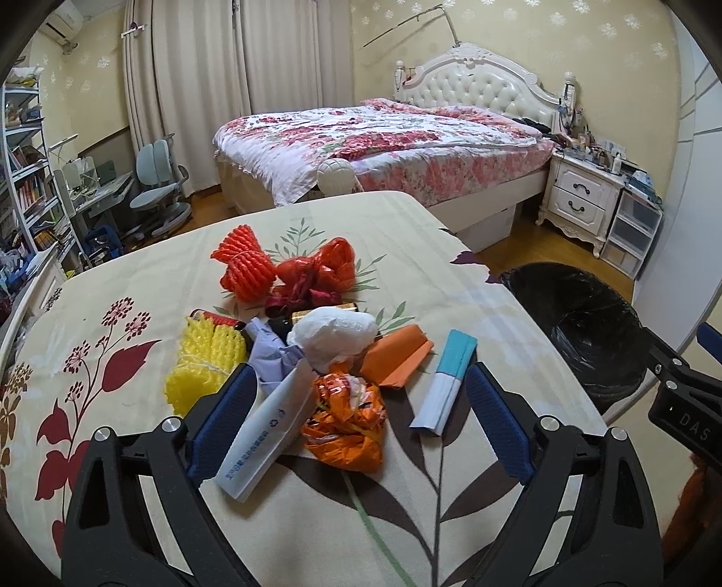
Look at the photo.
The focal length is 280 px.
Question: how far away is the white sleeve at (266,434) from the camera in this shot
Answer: 13.0 centimetres

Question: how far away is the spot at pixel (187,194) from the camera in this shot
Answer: 229.7 centimetres

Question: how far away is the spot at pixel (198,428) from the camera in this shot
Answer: 6.8 centimetres

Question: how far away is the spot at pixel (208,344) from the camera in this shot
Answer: 16.2 centimetres

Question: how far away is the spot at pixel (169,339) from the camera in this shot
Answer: 21.6 centimetres

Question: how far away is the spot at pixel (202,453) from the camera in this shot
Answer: 6.2 centimetres

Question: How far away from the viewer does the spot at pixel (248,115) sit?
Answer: 221.4 centimetres

